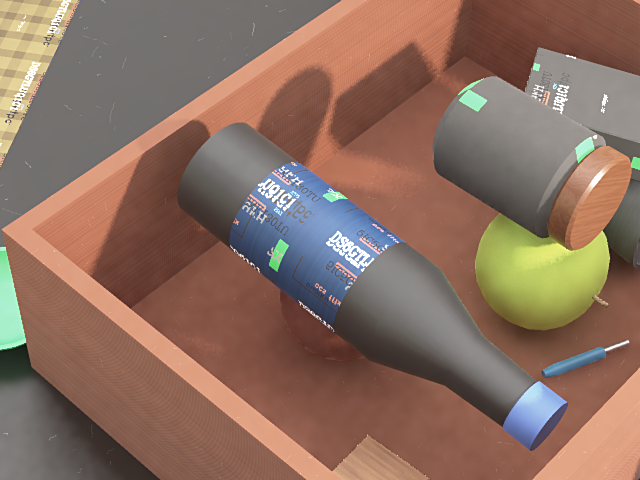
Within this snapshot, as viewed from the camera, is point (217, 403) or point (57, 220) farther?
point (57, 220)

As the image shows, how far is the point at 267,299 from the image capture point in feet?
2.73

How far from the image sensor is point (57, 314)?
28.26 inches

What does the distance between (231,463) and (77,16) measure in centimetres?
45.7

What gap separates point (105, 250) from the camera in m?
0.77

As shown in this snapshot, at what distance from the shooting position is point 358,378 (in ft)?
2.60

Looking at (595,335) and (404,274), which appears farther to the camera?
(595,335)

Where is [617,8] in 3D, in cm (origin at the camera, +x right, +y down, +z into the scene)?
(18.6, -14.5, 85.8)

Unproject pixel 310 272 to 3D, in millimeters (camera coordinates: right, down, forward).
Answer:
(-5, 17, 698)

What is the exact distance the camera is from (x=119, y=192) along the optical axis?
29.48 inches

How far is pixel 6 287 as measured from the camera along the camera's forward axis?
83.0 centimetres

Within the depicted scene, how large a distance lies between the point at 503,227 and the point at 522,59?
20.3cm

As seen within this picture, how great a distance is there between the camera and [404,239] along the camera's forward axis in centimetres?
86.6

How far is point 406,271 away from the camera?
0.69 metres

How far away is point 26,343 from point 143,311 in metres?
0.08

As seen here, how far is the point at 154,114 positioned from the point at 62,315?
0.849ft

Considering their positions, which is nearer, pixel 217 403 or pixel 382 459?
pixel 217 403
